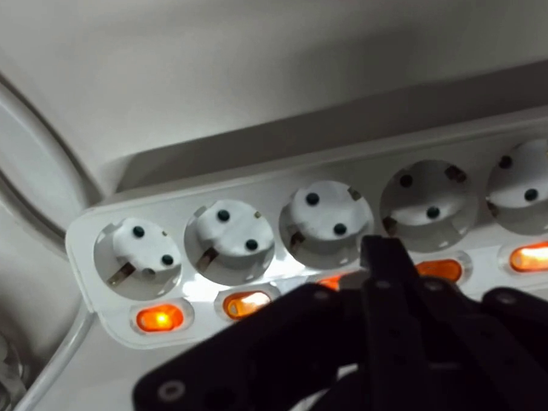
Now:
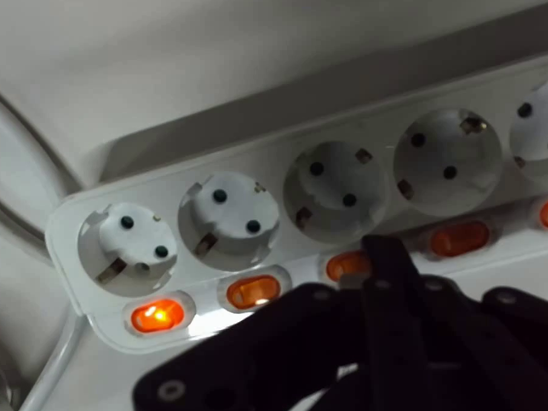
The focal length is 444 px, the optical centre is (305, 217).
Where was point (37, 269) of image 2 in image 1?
[54, 262]
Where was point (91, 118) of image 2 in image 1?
[113, 134]
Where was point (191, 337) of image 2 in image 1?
[191, 338]
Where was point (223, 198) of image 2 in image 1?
[226, 217]
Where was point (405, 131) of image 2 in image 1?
[392, 175]
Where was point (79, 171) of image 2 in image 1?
[99, 178]
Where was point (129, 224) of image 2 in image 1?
[140, 233]
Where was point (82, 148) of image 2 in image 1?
[103, 158]
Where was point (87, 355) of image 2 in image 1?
[93, 341]
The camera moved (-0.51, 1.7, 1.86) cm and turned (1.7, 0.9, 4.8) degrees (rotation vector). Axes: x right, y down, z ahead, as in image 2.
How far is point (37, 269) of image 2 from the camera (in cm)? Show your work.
In image 1: (54, 262)
Lens distortion: small
With the camera's turn undone = (54, 262) rotated by (-1.7, -0.9, -4.8) degrees = (49, 297)
Disparity in y = 297 − 269 = 28 px
Pixels from centre = 297 − 217 = 80 px
Depth = (focal length × move down − pixels from centre × move ahead) ÷ disparity = (444 × 1.7 − 80 × 1.86) ÷ 28 = (754.8 − 148.8) ÷ 28 = 606 ÷ 28 = 21.6 cm
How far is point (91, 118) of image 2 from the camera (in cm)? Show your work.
In image 1: (113, 134)
Lens distortion: small
With the camera's turn undone = (113, 134) rotated by (-1.7, -0.9, -4.8) degrees = (100, 164)
Disparity in y = 164 − 118 = 46 px
Pixels from centre = 164 − 217 = -53 px
Depth = (focal length × move down − pixels from centre × move ahead) ÷ disparity = (444 × 1.7 − (-53) × 1.86) ÷ 46 = (754.8 − (-98.58)) ÷ 46 = 853.38 ÷ 46 = 18.6 cm
